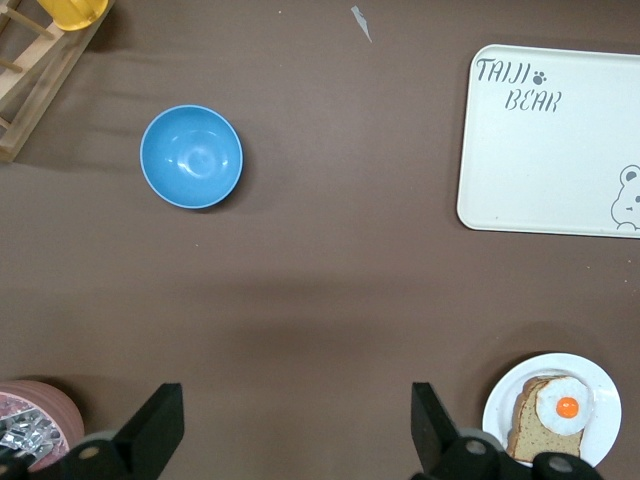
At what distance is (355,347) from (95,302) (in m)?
0.404

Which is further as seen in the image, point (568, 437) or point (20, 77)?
point (568, 437)

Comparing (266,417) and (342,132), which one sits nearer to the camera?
(342,132)

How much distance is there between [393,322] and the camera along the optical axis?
0.604m

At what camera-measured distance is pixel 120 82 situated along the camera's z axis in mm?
545

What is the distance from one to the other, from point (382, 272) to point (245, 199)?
0.233 metres

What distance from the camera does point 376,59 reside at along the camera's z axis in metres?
0.553

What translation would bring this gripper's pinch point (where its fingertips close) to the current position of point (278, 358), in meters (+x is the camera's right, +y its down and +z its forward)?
(-0.060, 0.116, 0.441)

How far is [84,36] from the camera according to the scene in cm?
52.0

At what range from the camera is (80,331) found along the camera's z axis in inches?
23.20

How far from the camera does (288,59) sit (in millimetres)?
548

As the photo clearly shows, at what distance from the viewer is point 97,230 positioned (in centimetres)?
57.0

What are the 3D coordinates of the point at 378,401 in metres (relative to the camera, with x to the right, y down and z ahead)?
(0.089, 0.252, 0.620)

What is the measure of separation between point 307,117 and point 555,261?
1.447 feet

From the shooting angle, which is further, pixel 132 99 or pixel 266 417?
pixel 266 417

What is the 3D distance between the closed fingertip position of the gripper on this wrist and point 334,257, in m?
0.426

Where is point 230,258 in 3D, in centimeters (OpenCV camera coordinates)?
(-13.9, 2.1, 58.3)

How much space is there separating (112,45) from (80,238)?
0.918 ft

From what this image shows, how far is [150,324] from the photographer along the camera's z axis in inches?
23.29

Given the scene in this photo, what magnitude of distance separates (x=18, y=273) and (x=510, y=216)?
0.747 metres

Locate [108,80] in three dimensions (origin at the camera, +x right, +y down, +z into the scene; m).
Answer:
(-0.304, -0.232, 0.544)

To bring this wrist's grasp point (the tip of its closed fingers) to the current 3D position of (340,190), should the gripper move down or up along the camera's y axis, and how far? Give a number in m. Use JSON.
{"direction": "up", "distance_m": 0.142}

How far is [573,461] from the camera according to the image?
0.308 ft

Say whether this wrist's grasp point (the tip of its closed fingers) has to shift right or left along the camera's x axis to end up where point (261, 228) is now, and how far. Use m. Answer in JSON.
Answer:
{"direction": "left", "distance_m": 0.082}

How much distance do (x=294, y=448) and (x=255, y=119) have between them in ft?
1.702
